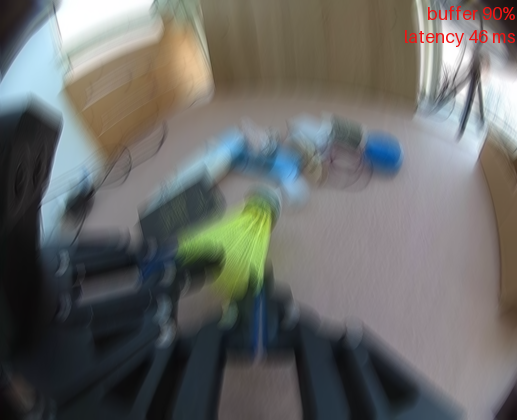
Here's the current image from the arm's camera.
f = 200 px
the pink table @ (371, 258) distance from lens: 14 cm
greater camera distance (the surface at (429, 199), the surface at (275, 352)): the surface at (429, 199)
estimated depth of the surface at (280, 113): 31 cm
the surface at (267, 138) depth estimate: 25 cm
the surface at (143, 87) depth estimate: 38 cm
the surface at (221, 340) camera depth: 6 cm
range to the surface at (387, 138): 22 cm
